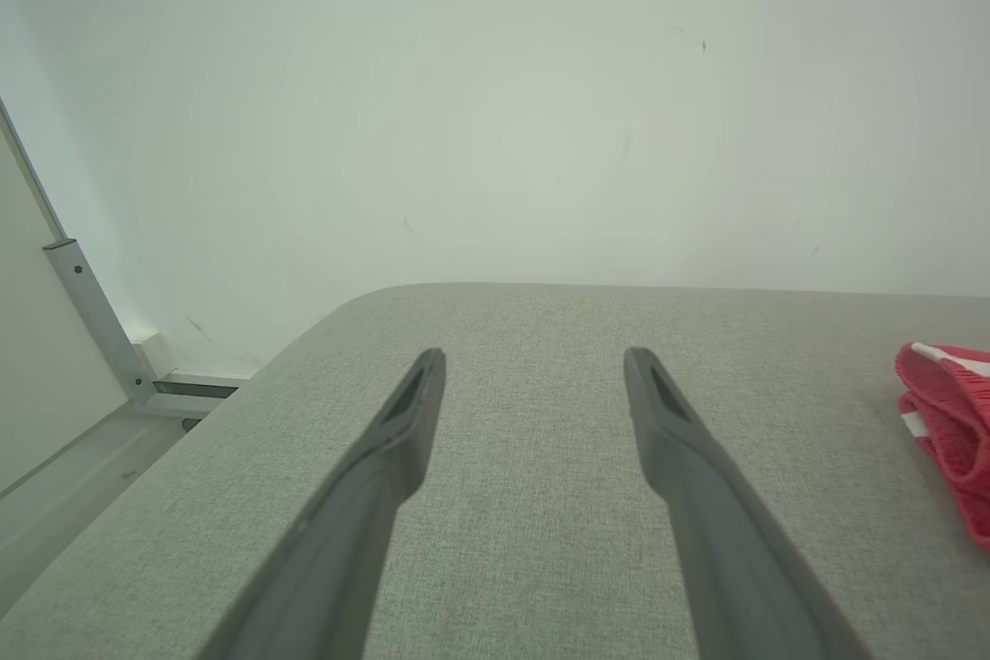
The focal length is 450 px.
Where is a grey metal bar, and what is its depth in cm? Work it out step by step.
Pixel: (66, 258)
Opposite edges: (58, 242), (147, 399)
Size in pixels = sqrt((147 - 58)^2 + (399 - 242)^2) = 180 px
True size: about 33.1 cm
Distance = focal length * true size / size in pixels = 450 * 33.1 / 180 = 82.8 cm
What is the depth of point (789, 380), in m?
0.320
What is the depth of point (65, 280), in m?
0.772
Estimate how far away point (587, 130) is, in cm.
59.3
